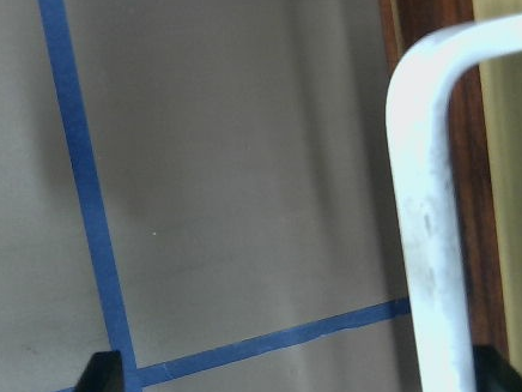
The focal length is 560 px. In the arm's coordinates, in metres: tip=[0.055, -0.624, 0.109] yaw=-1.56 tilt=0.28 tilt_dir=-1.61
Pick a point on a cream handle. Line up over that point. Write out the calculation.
Cream handle: pixel (424, 184)
Where the gripper would land: (207, 253)
Offset right in the picture ≈ 0.025 m
Offset up in the picture ≈ 0.054 m
Picture right, in the arm's axes = (cos(yaw), sin(yaw)) = (cos(-1.56), sin(-1.56)) = (0.011, -1.000)
Picture up, in the arm's axes = (-sin(yaw), cos(yaw)) = (1.000, 0.011)
Move = offset right × picture right + offset up × picture up = 0.025 × (0.011, -1.000) + 0.054 × (1.000, 0.011) = (0.054, -0.024) m
New position = tip + move = (0.055, -0.624) + (0.054, -0.024) = (0.109, -0.648) m
Length of the move = √(0.054² + (-0.024)²) = 0.059 m
Lined up to begin with (within 0.02 m)? 0.059 ≥ 0.02, so no
